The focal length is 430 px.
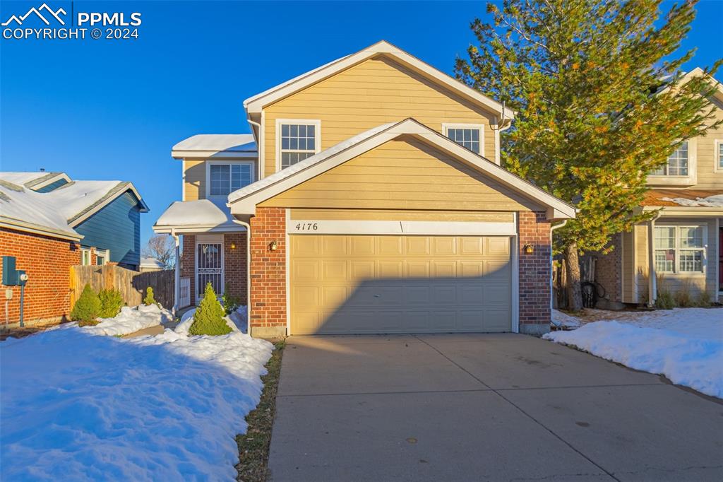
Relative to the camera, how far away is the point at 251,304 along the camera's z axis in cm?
879

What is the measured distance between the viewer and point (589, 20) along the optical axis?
1295cm

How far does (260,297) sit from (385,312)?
2.67m

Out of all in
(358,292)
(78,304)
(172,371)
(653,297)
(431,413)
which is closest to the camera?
(431,413)

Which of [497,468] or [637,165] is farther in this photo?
[637,165]

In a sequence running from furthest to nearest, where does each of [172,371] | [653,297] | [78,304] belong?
1. [653,297]
2. [78,304]
3. [172,371]

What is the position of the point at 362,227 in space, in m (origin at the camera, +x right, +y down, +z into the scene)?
(0.02, -0.28, 9.15)

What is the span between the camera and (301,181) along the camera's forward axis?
885cm

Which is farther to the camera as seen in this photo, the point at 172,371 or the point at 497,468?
the point at 172,371

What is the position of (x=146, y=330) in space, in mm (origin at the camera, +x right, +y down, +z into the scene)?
(-5404, 2245, 10703)

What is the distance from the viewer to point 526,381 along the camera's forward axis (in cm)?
590

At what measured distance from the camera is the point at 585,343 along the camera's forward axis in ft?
26.8

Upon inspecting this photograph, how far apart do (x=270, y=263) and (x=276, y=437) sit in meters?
5.02

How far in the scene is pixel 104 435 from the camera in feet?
11.9

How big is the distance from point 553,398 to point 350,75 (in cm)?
966

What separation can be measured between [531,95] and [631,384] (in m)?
9.13

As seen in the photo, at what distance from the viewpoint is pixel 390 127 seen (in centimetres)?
911

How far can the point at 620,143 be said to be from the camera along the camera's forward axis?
38.6 feet

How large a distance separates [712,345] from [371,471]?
6317 millimetres

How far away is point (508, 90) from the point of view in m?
13.7

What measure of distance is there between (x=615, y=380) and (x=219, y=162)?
1354 cm

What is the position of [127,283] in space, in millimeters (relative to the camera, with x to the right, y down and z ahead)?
(-7609, 1366, 13844)

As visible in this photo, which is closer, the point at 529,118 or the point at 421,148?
the point at 421,148
